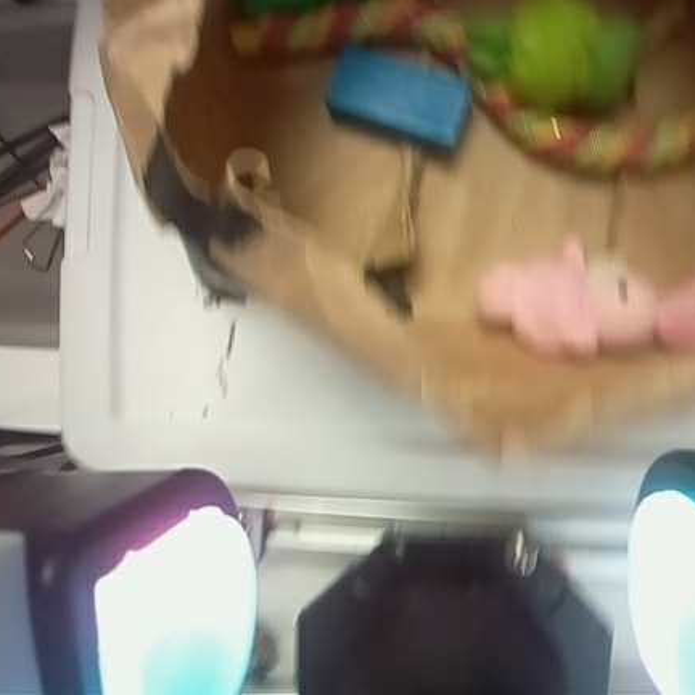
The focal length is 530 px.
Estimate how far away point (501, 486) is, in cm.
25.4
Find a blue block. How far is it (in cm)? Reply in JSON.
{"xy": [417, 103], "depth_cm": 24.8}
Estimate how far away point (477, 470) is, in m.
0.254
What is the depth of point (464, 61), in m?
0.254
